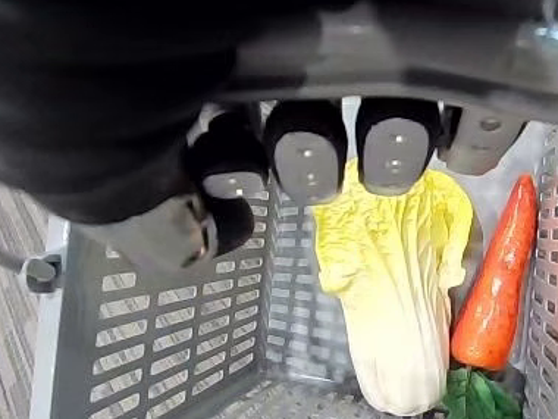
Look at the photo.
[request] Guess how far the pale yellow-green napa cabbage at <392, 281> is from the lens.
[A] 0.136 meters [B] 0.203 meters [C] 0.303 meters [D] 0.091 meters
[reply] [C] 0.303 meters
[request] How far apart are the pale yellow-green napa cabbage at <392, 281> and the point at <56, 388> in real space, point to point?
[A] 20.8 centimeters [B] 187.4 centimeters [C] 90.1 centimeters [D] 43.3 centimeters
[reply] [A] 20.8 centimeters
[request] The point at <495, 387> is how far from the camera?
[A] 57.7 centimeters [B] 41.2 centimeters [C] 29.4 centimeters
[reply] [C] 29.4 centimeters
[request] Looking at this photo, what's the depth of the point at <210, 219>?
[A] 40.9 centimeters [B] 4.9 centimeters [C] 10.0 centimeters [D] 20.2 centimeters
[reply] [C] 10.0 centimeters
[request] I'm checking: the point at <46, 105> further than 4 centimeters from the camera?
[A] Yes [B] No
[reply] [A] Yes
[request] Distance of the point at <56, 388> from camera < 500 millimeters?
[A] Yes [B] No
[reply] [A] Yes
